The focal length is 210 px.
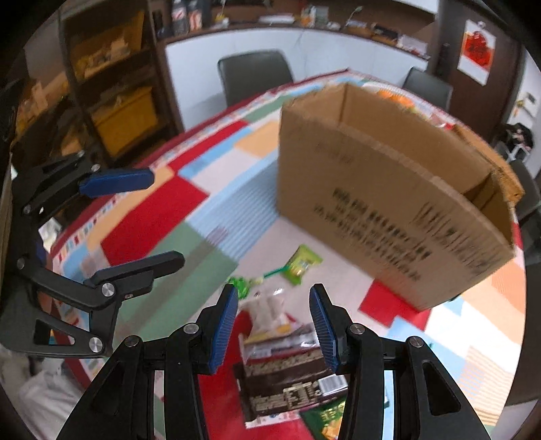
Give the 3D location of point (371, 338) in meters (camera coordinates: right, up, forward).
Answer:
(0.039, -0.042, 0.070)

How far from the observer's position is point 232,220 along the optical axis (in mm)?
273

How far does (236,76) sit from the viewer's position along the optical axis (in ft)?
2.176

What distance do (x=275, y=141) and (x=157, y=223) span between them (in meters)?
0.258

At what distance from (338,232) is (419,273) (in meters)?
0.096

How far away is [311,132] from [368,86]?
534 millimetres

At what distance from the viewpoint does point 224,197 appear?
0.973ft

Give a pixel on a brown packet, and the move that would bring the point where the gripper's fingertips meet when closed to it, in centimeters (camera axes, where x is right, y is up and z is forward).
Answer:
(287, 369), offset (1.2, -8.8, 3.3)

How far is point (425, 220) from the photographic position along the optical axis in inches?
4.86

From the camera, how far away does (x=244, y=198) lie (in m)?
0.294

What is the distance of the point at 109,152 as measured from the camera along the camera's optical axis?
2.380 ft

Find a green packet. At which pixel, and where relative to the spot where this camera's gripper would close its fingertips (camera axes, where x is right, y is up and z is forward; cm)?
[300,262], offset (2.9, 0.5, 9.6)

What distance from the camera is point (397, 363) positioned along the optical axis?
63 mm

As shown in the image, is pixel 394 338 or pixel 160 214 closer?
pixel 394 338

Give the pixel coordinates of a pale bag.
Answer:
[266,308]

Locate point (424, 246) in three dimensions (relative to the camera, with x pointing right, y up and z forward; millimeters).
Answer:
(124, -11, 138)

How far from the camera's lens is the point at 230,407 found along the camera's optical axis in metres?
0.150

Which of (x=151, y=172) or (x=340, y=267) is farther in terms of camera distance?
(x=340, y=267)

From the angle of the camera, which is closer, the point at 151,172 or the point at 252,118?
the point at 151,172

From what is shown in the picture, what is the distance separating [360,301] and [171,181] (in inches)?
13.22
